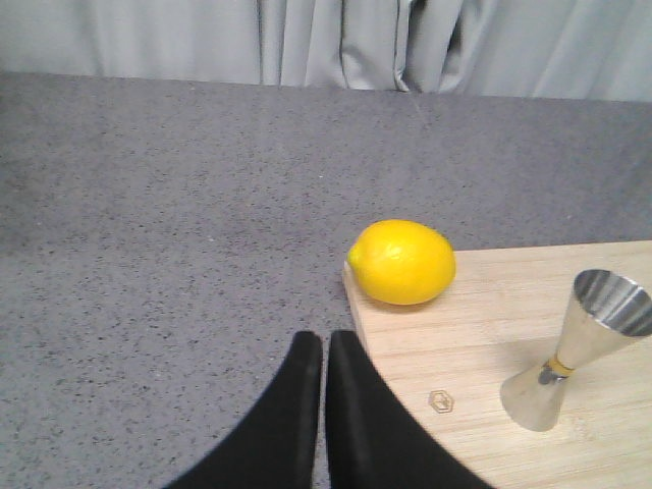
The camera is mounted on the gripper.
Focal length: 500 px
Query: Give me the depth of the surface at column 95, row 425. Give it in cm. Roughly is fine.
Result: approx. 32 cm
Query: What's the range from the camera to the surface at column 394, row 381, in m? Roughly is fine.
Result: approx. 0.36 m
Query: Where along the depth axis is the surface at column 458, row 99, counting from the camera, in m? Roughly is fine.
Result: approx. 0.72 m
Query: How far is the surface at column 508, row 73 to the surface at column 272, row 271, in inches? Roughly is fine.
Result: approx. 20 in
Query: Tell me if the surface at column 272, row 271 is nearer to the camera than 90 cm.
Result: yep
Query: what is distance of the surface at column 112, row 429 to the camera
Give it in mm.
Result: approx. 323 mm
